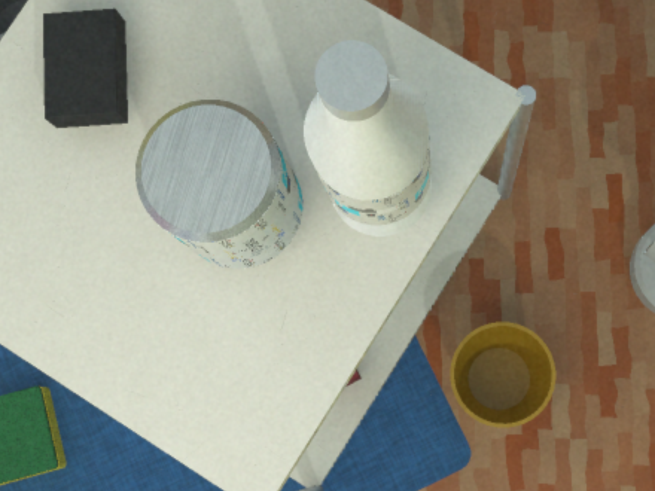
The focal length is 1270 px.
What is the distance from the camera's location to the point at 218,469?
0.728 metres

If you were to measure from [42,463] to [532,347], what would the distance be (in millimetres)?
397

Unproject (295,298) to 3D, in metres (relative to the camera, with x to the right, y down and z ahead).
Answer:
(-0.019, 0.031, 0.739)

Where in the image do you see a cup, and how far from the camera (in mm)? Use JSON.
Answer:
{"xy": [502, 374], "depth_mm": 1019}

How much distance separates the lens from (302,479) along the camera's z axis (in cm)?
101.0

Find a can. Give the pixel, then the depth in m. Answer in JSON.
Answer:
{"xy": [219, 183], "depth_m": 0.640}

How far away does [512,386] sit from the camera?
3.337 ft

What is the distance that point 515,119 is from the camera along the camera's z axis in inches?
30.90

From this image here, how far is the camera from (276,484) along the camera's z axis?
72.4 centimetres

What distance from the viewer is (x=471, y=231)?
3.368 ft

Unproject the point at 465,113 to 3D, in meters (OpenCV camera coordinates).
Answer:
(0.081, -0.078, 0.746)

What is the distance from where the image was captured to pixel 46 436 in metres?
1.021

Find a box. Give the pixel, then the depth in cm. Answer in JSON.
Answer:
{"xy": [85, 69], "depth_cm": 74.5}

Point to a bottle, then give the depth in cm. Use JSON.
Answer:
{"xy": [368, 140], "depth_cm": 56.3}

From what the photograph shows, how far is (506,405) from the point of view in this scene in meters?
1.015
